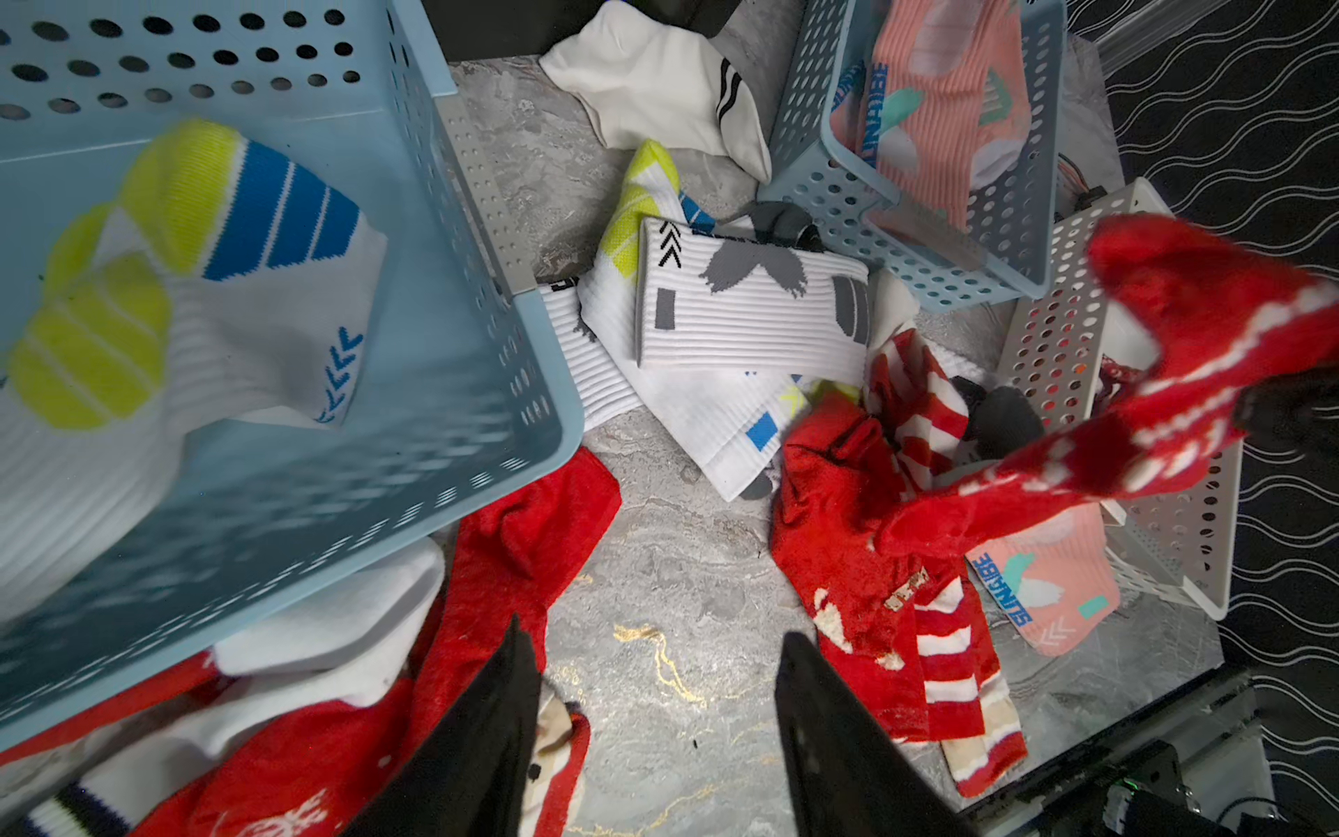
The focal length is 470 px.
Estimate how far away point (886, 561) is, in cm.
32.6
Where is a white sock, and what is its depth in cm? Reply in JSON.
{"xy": [653, 82], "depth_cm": 31.2}
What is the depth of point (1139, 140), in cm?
61.8
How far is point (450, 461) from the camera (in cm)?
23.9
